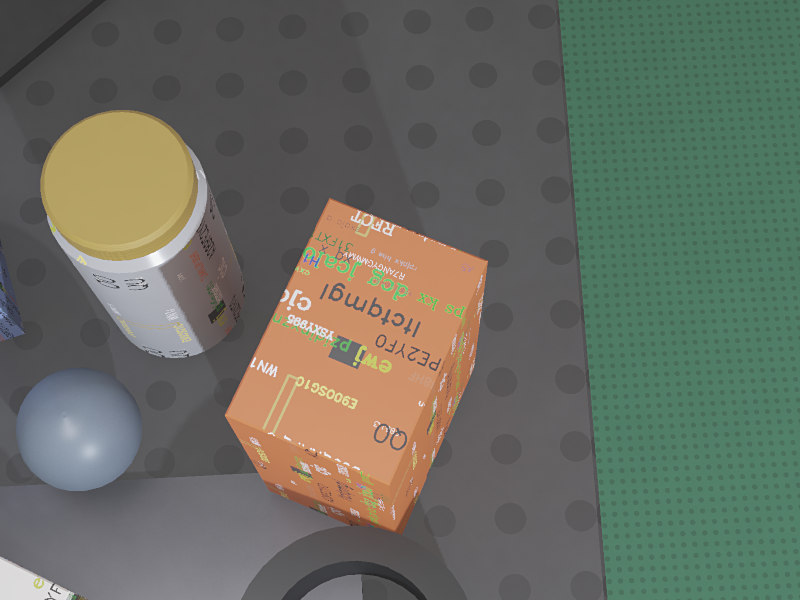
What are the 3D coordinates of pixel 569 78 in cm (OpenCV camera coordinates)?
(20.3, -26.6, 165.0)

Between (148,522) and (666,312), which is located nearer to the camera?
(148,522)

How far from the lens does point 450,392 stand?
0.593 meters

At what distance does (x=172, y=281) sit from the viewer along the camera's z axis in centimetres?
57.4

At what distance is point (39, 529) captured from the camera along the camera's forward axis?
648 millimetres

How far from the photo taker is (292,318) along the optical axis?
0.516 m

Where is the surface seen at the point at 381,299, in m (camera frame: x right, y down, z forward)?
(-0.007, 0.000, 0.518)

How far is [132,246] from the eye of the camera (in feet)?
1.755

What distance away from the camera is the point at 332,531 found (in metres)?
0.597

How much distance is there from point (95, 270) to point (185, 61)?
0.681 feet

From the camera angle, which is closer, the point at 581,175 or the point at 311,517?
the point at 311,517

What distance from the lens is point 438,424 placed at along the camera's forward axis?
23.56 inches

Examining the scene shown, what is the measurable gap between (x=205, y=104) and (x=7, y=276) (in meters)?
0.135

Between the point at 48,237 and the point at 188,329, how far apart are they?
0.368 ft

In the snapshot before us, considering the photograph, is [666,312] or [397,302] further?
[666,312]

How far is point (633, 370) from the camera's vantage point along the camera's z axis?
60.45 inches

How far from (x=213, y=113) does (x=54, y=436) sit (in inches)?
7.90
